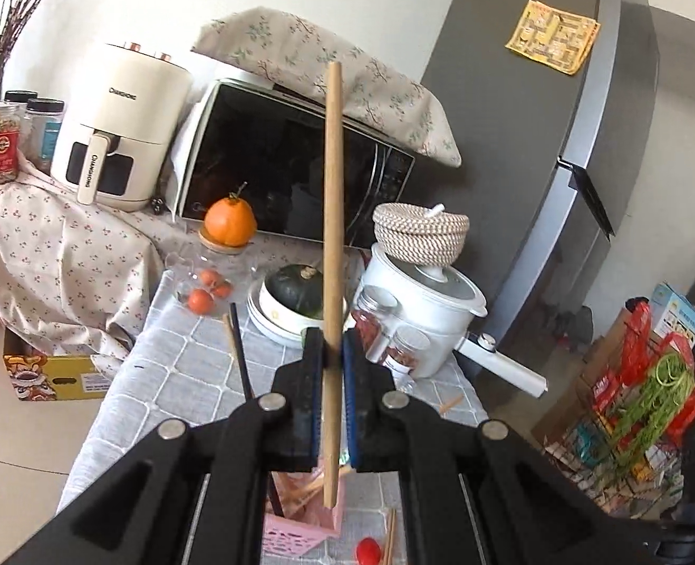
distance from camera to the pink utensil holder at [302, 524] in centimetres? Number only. 18.6
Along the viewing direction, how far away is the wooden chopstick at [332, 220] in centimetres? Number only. 11.9
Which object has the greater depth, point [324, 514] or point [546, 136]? point [546, 136]
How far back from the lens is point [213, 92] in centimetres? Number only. 41.0
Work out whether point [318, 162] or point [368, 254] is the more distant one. point [368, 254]
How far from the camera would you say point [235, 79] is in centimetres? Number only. 41.9
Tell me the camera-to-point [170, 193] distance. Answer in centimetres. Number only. 52.6
